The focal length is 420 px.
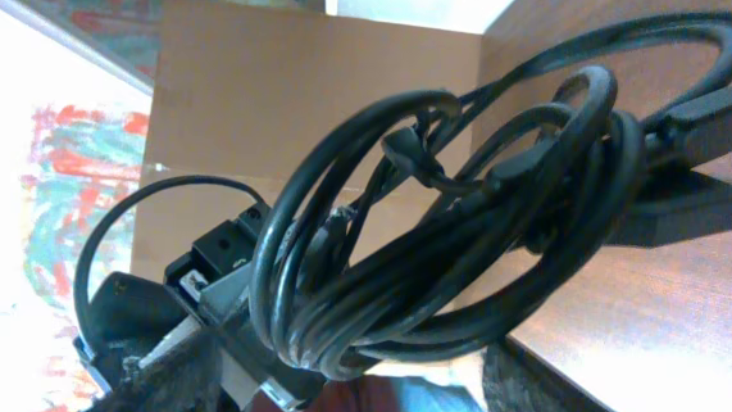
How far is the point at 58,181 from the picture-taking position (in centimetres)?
229.3

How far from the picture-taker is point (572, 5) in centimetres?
61.7

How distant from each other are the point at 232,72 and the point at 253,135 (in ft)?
0.500

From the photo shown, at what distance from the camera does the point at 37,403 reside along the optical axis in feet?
7.531

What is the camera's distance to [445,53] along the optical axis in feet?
3.201

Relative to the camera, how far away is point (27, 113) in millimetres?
2260

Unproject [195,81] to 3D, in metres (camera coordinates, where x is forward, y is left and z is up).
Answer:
(0.935, 0.391, 0.285)

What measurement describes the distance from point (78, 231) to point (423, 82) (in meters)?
2.261

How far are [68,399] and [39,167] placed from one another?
132.5 centimetres

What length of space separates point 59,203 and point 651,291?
9.060 ft

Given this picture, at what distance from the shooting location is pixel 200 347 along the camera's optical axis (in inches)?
3.18

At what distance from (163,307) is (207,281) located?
0.192 ft

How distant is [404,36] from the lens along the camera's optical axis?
0.968 m

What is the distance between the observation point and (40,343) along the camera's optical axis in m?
2.297

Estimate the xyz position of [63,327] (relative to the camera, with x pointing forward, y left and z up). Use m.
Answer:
(2.311, 1.718, -0.691)

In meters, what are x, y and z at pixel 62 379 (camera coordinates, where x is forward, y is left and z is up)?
(2.314, 1.724, -0.981)

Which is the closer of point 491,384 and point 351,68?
point 491,384

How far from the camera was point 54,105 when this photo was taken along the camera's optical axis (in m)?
2.277

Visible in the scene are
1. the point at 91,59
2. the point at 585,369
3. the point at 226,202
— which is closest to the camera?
the point at 585,369

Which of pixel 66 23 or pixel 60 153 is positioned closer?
pixel 66 23

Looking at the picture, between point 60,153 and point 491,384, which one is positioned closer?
point 491,384

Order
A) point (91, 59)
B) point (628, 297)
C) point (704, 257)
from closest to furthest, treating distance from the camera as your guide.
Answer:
1. point (704, 257)
2. point (628, 297)
3. point (91, 59)

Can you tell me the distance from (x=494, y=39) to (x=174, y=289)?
0.892 metres
